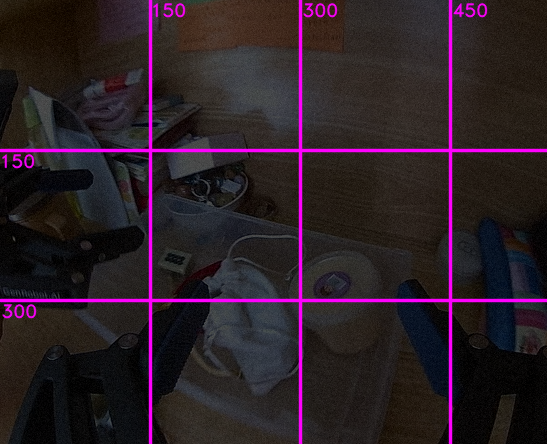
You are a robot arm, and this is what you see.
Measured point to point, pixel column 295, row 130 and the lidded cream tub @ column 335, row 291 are 0.19 m apart.
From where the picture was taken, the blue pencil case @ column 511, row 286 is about 0.18 m away.
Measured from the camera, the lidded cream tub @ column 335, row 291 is 0.19 m away.
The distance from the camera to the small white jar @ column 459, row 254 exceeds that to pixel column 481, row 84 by 0.08 m.
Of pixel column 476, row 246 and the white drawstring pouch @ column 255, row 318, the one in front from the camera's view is the white drawstring pouch @ column 255, row 318.
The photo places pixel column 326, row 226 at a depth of 0.36 m.
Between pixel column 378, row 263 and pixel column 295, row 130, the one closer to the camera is pixel column 378, row 263.
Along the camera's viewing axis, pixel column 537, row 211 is 0.22 m out.
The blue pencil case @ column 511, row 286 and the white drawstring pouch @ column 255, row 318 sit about 0.22 m from each other.
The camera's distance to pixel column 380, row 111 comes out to 0.26 m.
